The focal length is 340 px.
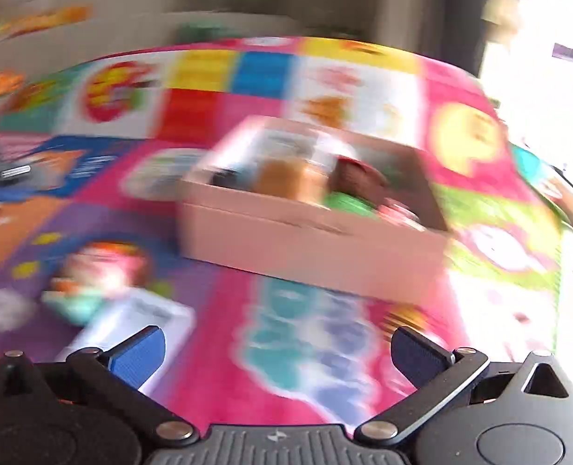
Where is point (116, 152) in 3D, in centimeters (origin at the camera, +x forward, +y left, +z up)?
(43.8, 23.7, 11.5)

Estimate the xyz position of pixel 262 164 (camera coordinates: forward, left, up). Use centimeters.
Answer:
(27.9, 1.9, 5.5)

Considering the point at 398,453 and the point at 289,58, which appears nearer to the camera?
the point at 398,453

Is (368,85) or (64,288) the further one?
(368,85)

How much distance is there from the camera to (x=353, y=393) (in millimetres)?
191

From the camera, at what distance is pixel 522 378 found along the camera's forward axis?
0.066 m

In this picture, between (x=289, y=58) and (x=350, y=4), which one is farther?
(x=350, y=4)

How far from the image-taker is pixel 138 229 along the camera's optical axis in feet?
0.980

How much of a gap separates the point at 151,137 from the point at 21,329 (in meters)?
0.372

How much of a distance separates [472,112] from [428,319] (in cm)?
40.4

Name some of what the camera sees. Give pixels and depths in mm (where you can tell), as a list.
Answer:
- pink box (309, 235): 243 mm
- white box (131, 328)
- colourful cartoon play mat (319, 86): 492 mm

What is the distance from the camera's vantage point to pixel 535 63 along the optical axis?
2074 millimetres

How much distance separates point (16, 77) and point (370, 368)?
1.726 metres

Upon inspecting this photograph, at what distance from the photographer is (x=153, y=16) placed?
3.302ft

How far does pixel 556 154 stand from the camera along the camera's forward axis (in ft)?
6.878

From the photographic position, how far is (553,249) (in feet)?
1.191

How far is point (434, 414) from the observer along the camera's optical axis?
0.200 feet

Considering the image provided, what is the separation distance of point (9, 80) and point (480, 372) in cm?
175.9
